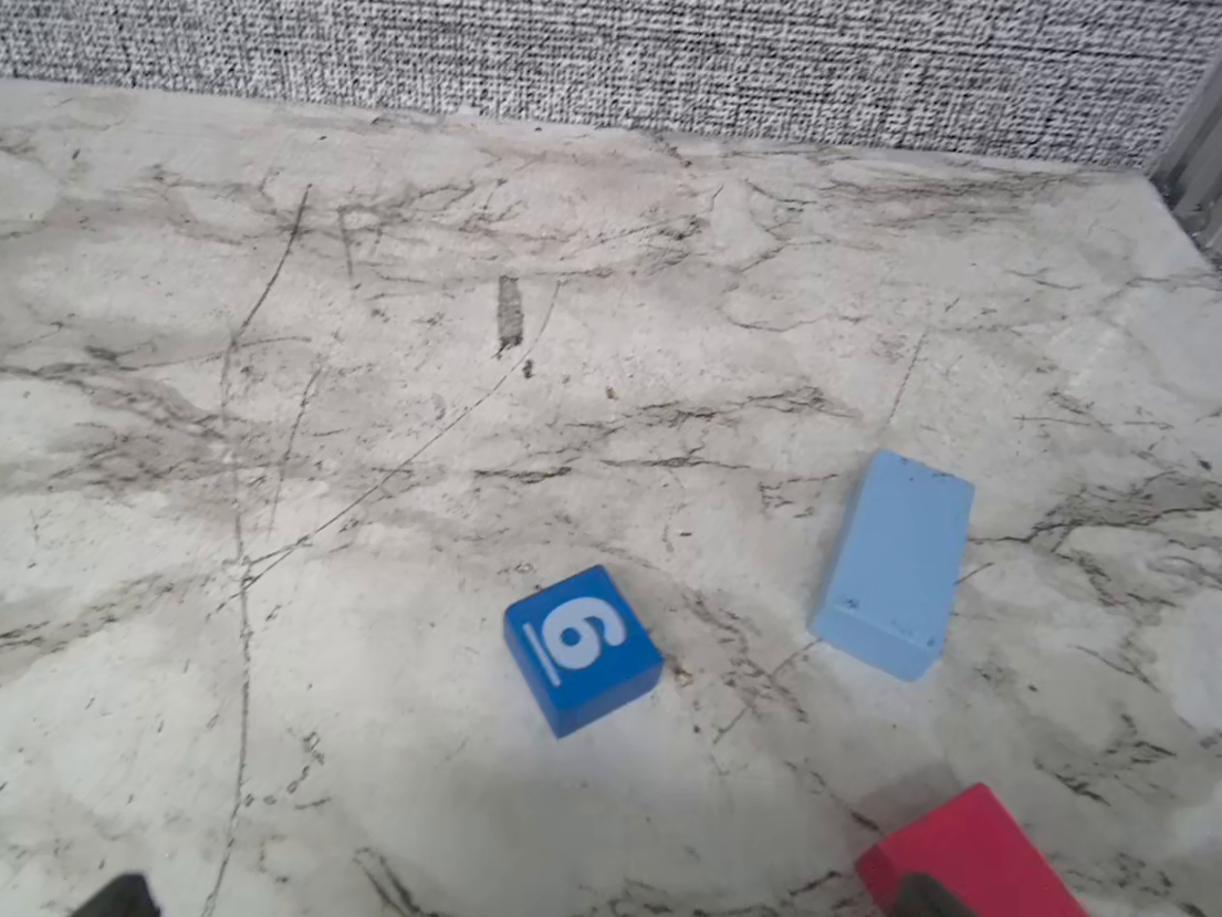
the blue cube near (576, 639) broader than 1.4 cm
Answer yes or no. Yes.
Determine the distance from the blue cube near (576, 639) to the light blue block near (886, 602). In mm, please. That's roughly 81 mm.
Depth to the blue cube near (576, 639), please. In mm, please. Looks like 182 mm.
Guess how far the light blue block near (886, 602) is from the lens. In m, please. It's roughly 0.191 m from the lens.
